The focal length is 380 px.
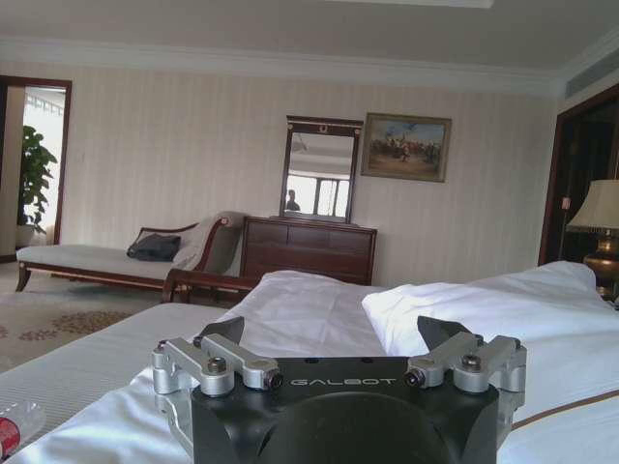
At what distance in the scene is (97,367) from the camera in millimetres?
1019

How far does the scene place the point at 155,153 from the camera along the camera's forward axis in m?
3.904

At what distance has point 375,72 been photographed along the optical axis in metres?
3.661

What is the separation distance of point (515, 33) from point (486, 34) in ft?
0.683

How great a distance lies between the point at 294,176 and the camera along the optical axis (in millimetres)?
3731

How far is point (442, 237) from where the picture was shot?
3657 mm

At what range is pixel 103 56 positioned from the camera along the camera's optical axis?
391.7 centimetres

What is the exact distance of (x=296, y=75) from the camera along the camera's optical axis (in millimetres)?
3738

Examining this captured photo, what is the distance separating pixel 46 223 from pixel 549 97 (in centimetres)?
555.2

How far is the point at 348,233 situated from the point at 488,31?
1919mm

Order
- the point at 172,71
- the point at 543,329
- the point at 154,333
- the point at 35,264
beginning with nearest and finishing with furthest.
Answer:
the point at 543,329 → the point at 154,333 → the point at 35,264 → the point at 172,71

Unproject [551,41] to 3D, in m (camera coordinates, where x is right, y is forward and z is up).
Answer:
(1.902, 2.987, 1.550)

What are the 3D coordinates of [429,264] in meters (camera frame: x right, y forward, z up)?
(1.147, 3.676, -0.264)

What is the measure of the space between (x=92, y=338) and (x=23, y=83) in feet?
13.610

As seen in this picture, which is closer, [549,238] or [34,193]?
[549,238]

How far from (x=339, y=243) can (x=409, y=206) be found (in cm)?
88.2

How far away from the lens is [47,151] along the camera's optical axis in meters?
4.232

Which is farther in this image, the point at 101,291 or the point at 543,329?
the point at 101,291

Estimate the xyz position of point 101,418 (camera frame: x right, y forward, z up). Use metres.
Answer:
(-0.272, 0.491, -0.235)

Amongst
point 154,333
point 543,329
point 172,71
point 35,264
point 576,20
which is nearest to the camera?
point 543,329

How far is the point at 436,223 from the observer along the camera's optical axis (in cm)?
365.9

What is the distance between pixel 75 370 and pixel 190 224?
9.867ft
